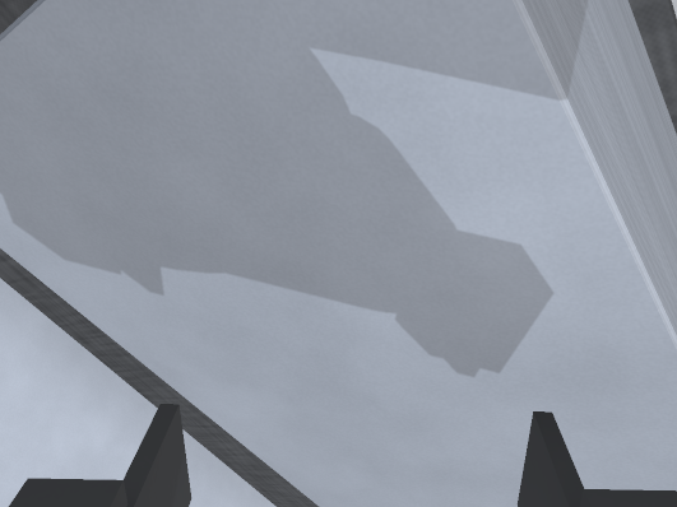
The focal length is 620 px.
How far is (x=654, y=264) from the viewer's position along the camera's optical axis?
0.347 ft

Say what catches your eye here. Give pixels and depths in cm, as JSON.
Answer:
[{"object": "box", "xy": [374, 227], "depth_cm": 11.3}]

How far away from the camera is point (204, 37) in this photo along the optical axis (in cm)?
9.6

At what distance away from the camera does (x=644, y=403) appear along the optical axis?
4.88 inches

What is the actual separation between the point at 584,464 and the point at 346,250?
8.4 centimetres

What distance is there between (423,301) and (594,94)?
0.050m

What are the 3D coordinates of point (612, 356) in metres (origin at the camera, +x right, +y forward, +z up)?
(0.053, 0.117, -0.020)

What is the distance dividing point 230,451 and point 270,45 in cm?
37.7

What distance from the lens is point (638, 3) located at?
13.7 cm

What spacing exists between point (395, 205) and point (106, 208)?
67 mm

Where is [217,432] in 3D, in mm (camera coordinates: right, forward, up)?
(-79, 406, -118)

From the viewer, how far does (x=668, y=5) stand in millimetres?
135

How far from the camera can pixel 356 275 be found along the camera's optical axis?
125 millimetres

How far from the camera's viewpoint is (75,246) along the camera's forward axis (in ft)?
0.501

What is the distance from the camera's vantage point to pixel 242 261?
13.4 cm
